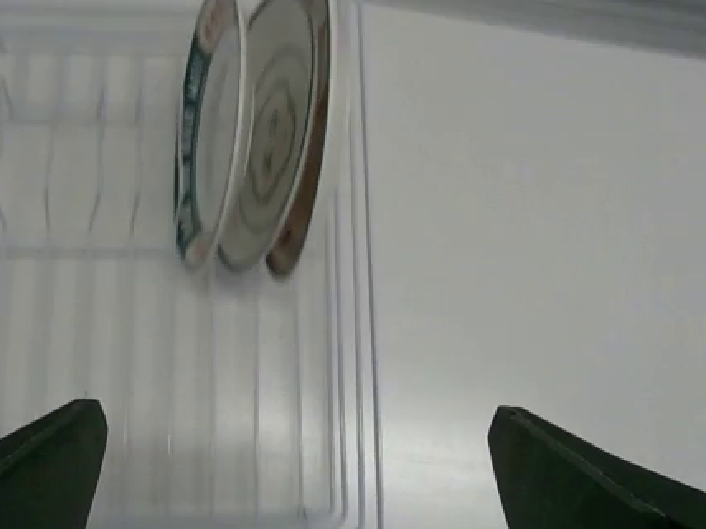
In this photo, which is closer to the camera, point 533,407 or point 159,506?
point 159,506

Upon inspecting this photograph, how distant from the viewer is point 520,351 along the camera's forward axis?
50.6cm

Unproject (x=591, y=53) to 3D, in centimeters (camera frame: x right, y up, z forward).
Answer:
(20.5, 18.1, 59.4)

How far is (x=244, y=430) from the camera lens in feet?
1.50

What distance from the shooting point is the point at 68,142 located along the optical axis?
49.6cm

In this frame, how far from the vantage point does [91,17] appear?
53.0 centimetres

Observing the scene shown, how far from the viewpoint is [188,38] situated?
0.54m

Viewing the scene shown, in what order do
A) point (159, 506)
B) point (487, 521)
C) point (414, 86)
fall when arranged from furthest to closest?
point (414, 86), point (487, 521), point (159, 506)

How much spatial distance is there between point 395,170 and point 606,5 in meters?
0.26

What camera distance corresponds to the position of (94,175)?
49.2 cm

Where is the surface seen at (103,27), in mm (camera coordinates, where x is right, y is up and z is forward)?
(-203, 192, 528)

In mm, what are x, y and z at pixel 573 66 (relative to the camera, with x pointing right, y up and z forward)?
(188, 168, 587)

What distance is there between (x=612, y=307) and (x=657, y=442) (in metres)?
0.11

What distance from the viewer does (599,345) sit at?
51.8cm

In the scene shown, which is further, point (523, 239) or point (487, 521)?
point (523, 239)

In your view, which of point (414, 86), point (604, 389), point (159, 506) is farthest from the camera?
point (414, 86)

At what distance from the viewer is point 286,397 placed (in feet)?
1.53

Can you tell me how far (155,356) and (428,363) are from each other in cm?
20.2

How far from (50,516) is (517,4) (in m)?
0.59

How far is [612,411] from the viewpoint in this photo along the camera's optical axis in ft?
1.66

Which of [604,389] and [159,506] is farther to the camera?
[604,389]

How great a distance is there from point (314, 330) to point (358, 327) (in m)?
0.03

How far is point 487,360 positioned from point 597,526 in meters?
0.41
